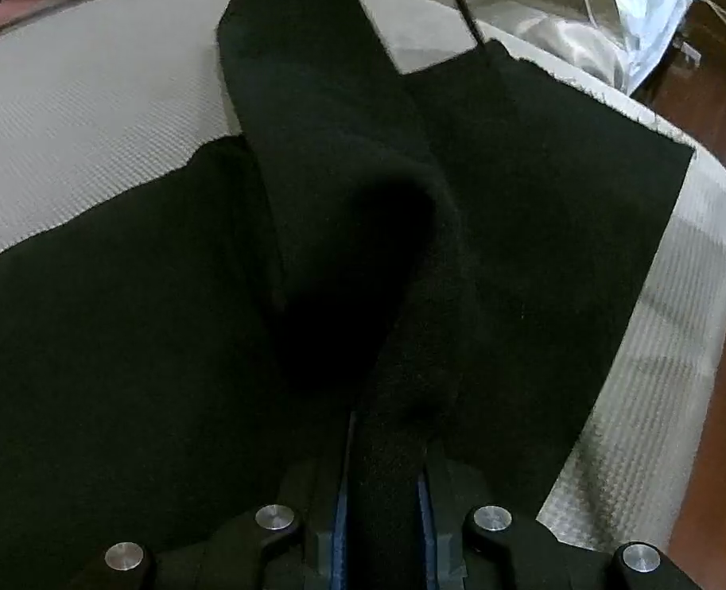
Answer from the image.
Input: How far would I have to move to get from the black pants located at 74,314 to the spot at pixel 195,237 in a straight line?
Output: 5.6 centimetres
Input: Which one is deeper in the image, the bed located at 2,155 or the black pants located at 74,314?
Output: The bed
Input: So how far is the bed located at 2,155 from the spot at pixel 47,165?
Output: 3.9 centimetres
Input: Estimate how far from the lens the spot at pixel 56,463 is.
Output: 12.0 centimetres
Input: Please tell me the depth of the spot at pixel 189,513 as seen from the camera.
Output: 12.0 centimetres
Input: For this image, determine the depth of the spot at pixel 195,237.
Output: 18.4 centimetres
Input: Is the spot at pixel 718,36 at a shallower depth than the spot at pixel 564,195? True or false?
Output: False
